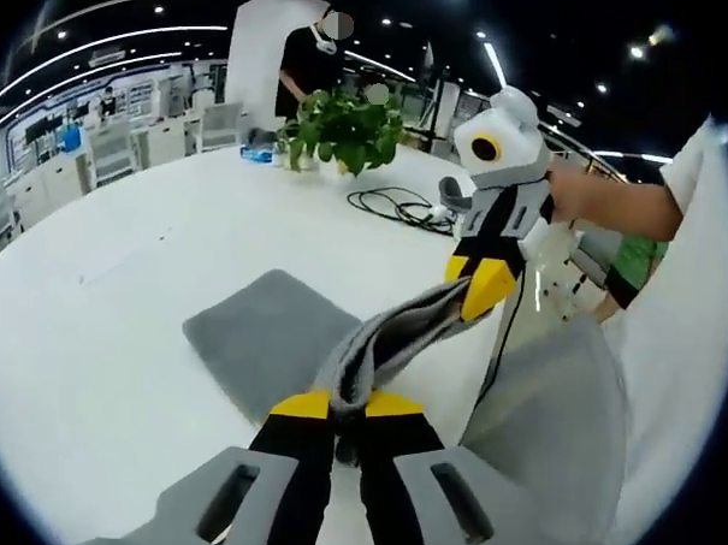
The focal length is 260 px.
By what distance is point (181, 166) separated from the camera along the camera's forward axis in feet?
2.317

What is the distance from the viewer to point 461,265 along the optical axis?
0.193 metres

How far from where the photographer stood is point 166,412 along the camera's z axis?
180 millimetres

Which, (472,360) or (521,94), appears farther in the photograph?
(472,360)

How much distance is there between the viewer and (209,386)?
0.732 feet

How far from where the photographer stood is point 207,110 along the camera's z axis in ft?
5.954

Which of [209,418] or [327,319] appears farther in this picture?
[327,319]

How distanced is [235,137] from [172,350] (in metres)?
2.758

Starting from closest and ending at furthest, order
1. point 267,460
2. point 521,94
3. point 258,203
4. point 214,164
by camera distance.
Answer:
1. point 267,460
2. point 521,94
3. point 258,203
4. point 214,164

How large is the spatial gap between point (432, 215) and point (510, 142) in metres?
0.492

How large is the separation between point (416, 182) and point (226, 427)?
0.998 m

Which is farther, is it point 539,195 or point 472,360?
point 472,360

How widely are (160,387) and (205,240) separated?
11.95 inches

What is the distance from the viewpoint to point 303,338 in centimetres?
30.9

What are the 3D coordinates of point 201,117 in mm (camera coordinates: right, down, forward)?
(-1620, -1573, 1820)

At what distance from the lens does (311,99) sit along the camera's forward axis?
656 mm

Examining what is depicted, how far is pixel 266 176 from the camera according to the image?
0.716m

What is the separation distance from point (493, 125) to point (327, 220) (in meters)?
0.437

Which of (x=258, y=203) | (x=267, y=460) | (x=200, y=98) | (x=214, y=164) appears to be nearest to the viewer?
(x=267, y=460)

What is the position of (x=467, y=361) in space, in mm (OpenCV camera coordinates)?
(151, 129, 334)

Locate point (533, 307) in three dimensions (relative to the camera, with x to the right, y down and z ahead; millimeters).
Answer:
(1546, 313, 1931)

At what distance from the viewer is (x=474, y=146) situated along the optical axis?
0.631 ft

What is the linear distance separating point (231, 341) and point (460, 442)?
30.2 cm
